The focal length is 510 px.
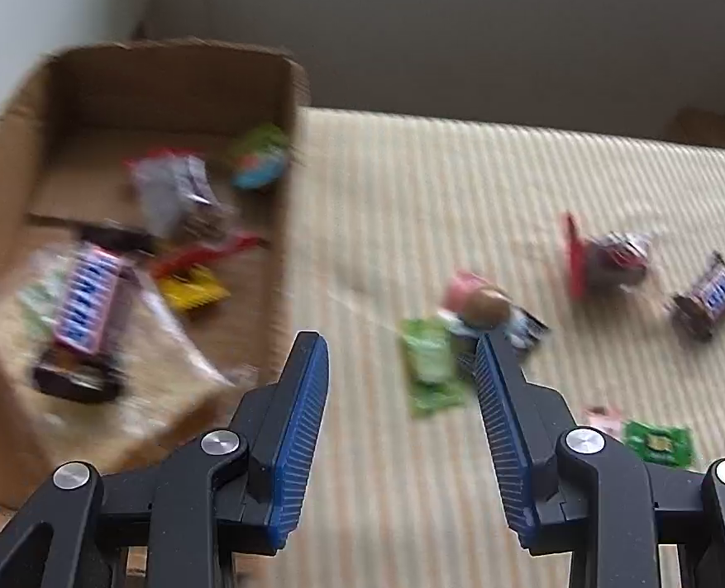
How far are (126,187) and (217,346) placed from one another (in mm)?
115

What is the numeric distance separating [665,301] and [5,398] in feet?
1.209

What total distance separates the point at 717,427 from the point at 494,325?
0.163m

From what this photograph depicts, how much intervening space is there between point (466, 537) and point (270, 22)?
0.675m

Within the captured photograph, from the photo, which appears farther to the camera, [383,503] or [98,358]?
[383,503]

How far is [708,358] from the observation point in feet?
0.886

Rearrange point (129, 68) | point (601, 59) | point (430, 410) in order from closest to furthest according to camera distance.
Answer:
1. point (430, 410)
2. point (129, 68)
3. point (601, 59)

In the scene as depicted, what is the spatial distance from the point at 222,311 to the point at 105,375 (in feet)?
0.272

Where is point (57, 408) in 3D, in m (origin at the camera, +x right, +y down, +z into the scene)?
(-0.121, 0.050, 0.173)

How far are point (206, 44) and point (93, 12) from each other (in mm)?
287

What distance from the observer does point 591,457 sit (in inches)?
2.79

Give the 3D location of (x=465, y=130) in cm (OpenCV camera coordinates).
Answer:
(7.2, -11.4, 33.6)

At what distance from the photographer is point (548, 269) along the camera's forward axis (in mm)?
288

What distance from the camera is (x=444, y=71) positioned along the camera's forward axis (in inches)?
28.56

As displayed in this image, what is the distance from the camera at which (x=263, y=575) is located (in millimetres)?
194

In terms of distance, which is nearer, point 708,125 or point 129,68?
point 129,68

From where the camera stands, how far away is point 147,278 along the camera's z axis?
21.8 cm

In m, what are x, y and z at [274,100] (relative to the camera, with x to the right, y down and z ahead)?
(-0.054, -0.113, 0.282)

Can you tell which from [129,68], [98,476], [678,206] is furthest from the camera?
[678,206]

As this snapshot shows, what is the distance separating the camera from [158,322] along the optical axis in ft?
0.677

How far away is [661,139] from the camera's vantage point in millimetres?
875

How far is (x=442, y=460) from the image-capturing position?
22.9 cm

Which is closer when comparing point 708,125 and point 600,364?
point 600,364
